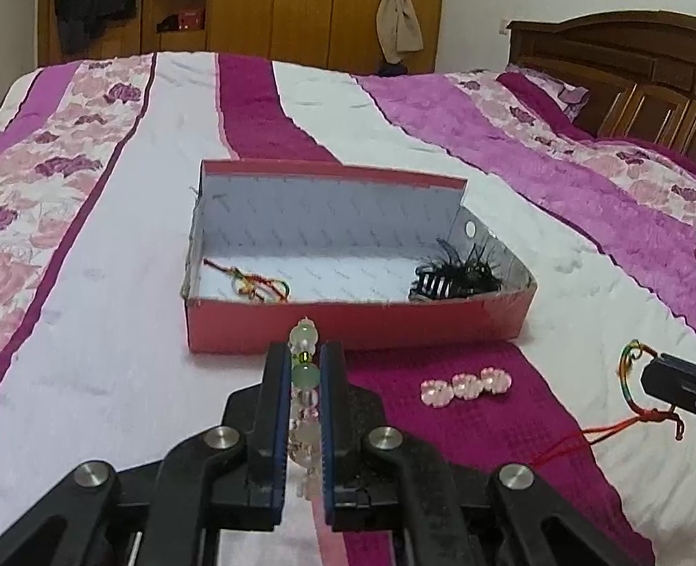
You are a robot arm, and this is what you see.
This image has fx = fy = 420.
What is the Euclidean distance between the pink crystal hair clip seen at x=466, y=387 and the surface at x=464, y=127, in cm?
Roughly 105.2 centimeters in a straight line.
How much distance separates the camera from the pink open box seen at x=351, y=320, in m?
Around 0.273 meters.
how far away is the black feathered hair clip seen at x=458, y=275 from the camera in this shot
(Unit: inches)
The black feathered hair clip seen at x=458, y=275 sits about 13.3 inches away.
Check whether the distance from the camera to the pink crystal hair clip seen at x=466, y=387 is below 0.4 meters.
yes
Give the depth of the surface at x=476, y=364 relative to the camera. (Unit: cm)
29.8 centimeters, roughly.
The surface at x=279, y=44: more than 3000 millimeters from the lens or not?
no
